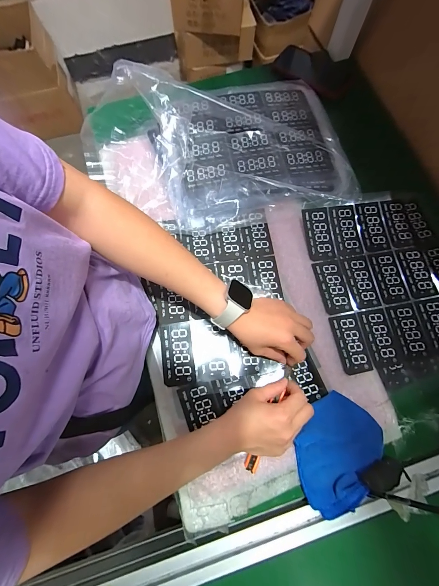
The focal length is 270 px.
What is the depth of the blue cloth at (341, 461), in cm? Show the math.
Opposite edges: (333, 391), (333, 519)
Actual span ~ 17.7 cm
Span in the image = 519 - 391 = 128 px
Distance = focal length * actual span / span in the image = 270 * 17.7 / 128 = 37.3 cm
